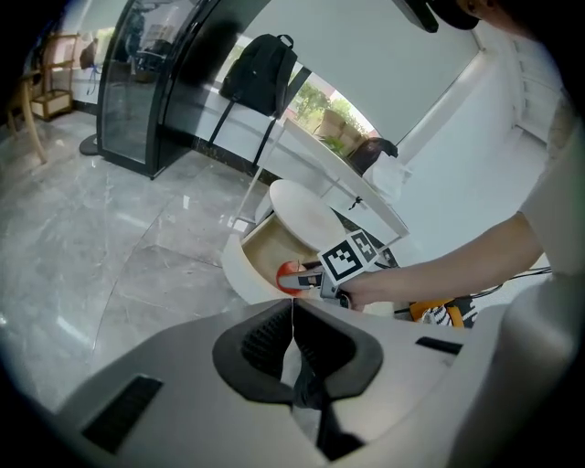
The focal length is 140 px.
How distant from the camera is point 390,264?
1.62 m

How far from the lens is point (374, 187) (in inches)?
13.01

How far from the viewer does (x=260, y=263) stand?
440 mm

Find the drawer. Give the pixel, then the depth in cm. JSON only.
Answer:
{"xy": [260, 251], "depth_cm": 46.9}

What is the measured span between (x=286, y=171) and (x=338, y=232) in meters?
0.56

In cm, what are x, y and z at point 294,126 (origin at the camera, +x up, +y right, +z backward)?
(26.0, 0.5, -29.4)

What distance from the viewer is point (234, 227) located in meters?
0.60

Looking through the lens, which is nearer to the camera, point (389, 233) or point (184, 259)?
point (184, 259)

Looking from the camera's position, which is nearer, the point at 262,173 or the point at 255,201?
the point at 255,201

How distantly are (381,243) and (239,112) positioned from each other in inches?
77.09

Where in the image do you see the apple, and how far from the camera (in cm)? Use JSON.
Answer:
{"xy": [289, 267], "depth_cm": 32.1}

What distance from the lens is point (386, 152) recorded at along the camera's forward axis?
29.50 inches

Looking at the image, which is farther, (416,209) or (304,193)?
(416,209)

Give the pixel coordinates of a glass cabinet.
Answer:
[156,83]

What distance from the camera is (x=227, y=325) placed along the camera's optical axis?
0.06 metres

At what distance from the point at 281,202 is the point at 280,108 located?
2.029 feet

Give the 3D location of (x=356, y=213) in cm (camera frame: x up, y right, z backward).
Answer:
(17.6, 61.4, -124.9)

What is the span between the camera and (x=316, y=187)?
1026mm

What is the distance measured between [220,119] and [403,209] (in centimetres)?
169.3

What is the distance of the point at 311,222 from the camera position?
1.934ft
